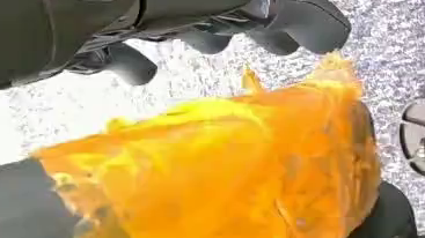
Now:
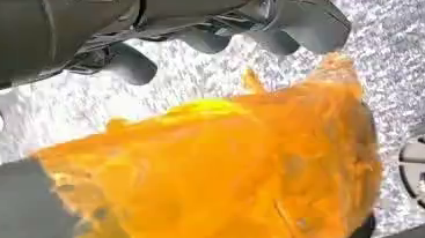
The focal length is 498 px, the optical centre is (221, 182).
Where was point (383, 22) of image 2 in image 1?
out of view
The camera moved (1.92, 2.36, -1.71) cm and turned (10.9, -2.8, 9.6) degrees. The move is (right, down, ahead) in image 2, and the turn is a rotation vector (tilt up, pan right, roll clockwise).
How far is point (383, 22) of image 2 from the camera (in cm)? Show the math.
In image 1: out of view, so can't triangulate
Depth ≈ 55.0 cm
